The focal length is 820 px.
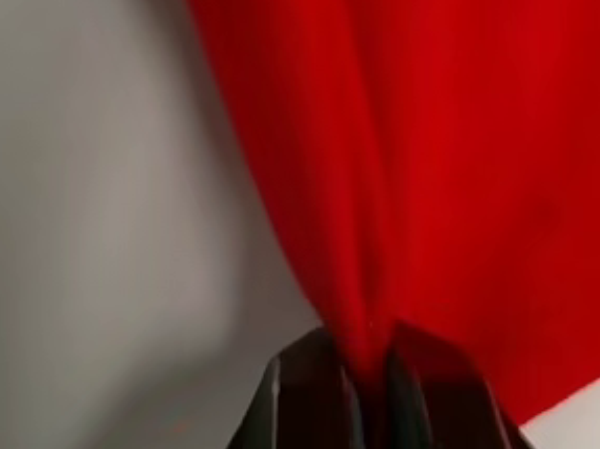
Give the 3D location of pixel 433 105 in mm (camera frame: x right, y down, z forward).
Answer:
(16, -14, 96)

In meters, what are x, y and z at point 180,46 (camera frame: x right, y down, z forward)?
(-0.013, -0.020, 0.093)

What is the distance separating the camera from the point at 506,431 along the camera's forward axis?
2.77 inches

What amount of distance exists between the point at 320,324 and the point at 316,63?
0.029 m

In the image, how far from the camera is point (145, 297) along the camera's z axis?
0.093m

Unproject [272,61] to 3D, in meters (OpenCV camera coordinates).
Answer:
(-0.003, -0.017, 0.089)

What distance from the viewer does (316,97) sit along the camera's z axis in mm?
89

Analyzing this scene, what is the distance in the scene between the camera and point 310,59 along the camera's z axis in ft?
0.292

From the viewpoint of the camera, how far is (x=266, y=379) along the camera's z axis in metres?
0.079

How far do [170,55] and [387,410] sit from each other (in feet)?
0.150

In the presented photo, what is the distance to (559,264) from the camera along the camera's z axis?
0.105 m

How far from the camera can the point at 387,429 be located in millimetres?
78

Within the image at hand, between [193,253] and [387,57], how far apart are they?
31 mm

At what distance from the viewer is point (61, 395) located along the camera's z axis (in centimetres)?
9.0

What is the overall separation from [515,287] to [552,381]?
1.4 centimetres

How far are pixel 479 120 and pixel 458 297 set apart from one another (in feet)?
0.072

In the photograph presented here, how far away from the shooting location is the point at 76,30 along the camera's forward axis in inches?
3.65

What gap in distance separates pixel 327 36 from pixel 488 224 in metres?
0.031
